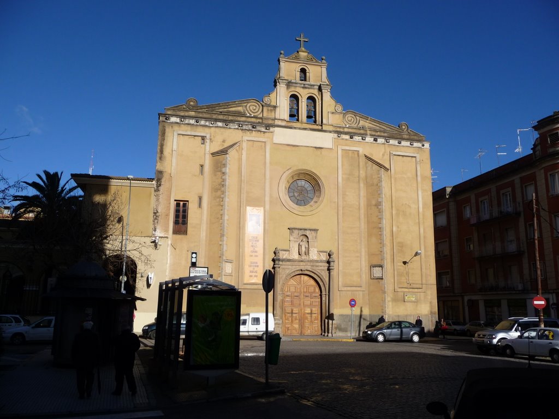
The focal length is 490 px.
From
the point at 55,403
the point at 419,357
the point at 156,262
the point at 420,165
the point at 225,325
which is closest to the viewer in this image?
the point at 55,403

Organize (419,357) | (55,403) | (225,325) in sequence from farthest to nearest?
(419,357), (225,325), (55,403)

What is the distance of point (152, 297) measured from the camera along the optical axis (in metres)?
28.0

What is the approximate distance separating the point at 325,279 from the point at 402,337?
5697 millimetres

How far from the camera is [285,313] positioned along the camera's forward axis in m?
29.7

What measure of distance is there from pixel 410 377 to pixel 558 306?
2395 cm

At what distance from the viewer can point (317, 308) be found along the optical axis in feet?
99.0

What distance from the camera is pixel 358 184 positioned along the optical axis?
32125mm

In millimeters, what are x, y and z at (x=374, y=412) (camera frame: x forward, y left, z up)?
(8445, -1648, -3537)

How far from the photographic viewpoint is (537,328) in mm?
19375

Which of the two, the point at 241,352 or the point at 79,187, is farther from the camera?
the point at 79,187

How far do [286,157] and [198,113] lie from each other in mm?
6240

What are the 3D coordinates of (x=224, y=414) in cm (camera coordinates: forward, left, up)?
(839, 96, -355)

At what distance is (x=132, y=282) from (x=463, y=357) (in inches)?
785

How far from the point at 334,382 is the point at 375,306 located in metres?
19.4

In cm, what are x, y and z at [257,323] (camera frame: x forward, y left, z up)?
(2738, 125, -642)

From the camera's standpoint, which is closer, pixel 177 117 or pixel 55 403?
pixel 55 403

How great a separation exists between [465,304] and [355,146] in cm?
1942

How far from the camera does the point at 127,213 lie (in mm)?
28812

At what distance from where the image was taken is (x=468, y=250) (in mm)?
42812

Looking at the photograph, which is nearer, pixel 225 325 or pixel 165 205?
pixel 225 325

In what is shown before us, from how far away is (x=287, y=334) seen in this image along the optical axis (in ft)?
96.0

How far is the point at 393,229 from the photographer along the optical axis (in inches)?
1245
